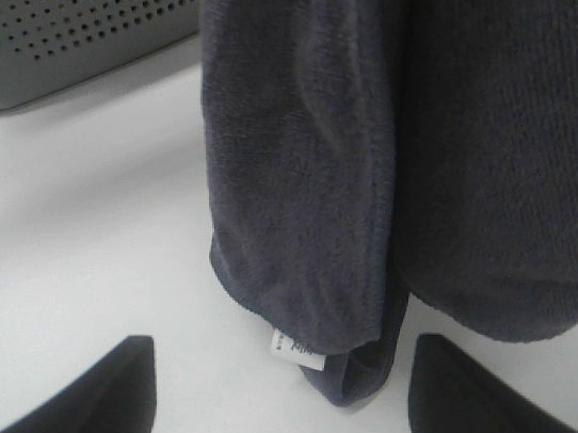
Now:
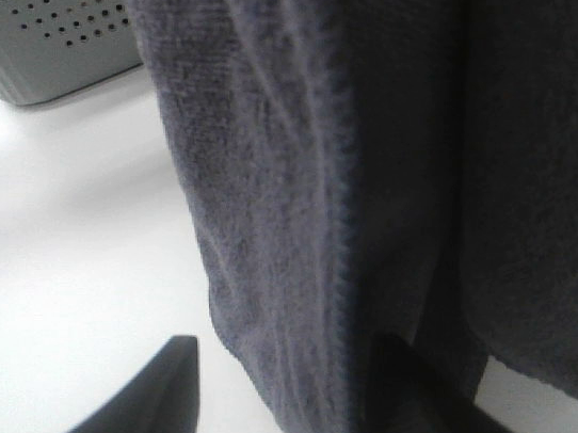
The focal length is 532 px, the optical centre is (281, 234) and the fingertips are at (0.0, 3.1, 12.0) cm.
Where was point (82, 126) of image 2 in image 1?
[49, 131]
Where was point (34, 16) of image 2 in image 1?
[7, 33]
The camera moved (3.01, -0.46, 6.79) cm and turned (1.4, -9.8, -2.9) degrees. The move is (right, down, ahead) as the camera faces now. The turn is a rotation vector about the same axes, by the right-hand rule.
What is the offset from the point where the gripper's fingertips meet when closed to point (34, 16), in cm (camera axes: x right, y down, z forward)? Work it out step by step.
Match in image 1: (7, 33)
Lens distortion: small
Without the rotation = (7, 33) rotated by (-1.4, 9.8, 2.9) degrees = (125, 50)
Disparity in x = 125 - 34 = 91 px
Pixels from centre = 125 - 281 = -156 px
Depth = (focal length * move right - pixels from centre * move ahead) / disparity = (532 * 3.01 - (-156) * 6.79) / 91 = (1601.32 - (-1059.24)) / 91 = 2660.56 / 91 = 29.2 cm
Right of the camera ≈ -13.4 cm
Down from the camera ≈ -11.8 cm
Offset = (right, down, depth) - fingertips = (-13.4, -11.8, 29.2) - (0.0, 3.1, 12.0) = (-13.4, -14.9, 17.2) cm
If I closed now, would that point be between the fingertips? no
